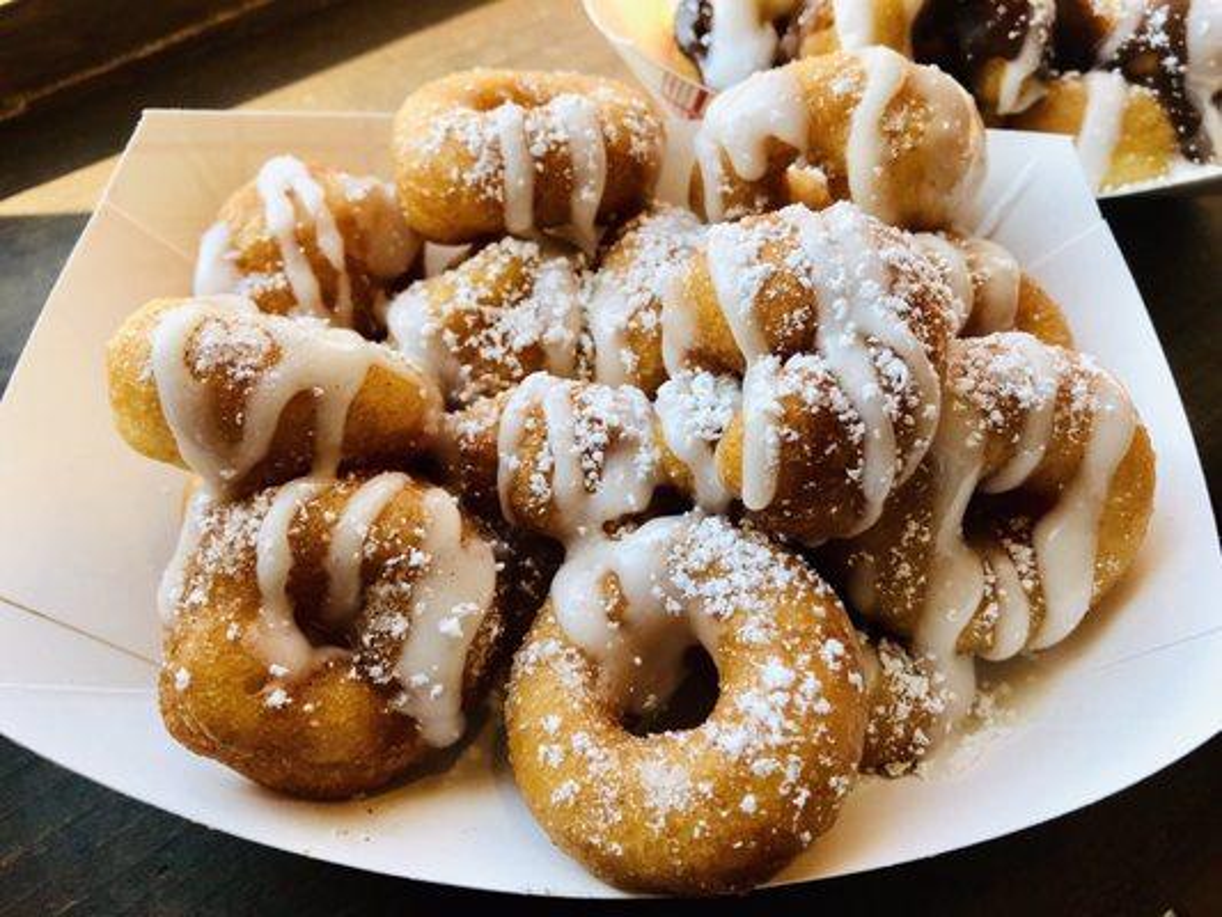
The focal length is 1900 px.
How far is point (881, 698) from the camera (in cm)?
28.5
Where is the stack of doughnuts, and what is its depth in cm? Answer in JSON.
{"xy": [622, 464], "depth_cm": 29.0}
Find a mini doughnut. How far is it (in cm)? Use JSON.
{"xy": [1009, 512], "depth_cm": 29.9}
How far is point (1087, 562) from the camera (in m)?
0.29
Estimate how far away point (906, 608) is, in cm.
28.9
